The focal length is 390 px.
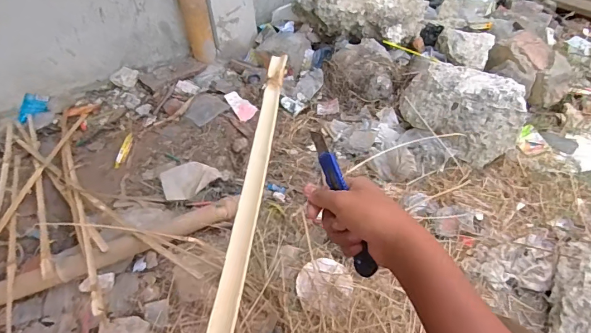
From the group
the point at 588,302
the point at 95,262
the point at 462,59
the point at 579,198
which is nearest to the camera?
the point at 588,302

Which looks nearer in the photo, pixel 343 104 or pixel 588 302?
pixel 588 302

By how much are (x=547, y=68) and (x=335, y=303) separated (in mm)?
960

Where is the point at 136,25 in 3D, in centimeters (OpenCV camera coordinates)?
(-53.5, -48.0, 135.4)

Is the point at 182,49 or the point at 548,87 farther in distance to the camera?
the point at 182,49

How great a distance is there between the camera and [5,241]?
0.967 metres

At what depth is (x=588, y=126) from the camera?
114.3 centimetres

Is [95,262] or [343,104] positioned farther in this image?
[343,104]

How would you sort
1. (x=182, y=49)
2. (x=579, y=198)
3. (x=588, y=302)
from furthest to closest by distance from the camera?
1. (x=182, y=49)
2. (x=579, y=198)
3. (x=588, y=302)

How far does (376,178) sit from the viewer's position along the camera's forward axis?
1.091 meters

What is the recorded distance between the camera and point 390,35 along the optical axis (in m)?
1.303

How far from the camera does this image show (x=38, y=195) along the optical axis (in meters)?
1.070

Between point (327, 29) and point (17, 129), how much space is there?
1056mm

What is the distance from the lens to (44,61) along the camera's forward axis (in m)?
1.297

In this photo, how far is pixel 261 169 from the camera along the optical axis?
0.426 meters

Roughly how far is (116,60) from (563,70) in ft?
4.776

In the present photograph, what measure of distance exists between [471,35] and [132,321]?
1.264 meters

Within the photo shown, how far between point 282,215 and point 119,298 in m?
0.395

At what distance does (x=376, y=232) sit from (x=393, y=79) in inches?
37.92

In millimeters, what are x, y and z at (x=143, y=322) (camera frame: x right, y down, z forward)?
(-304, 311, 840)

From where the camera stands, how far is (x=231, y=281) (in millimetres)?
360

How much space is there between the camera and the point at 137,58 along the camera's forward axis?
1.418m

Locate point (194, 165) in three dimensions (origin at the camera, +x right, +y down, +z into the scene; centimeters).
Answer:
(-27.6, -0.4, 111.8)
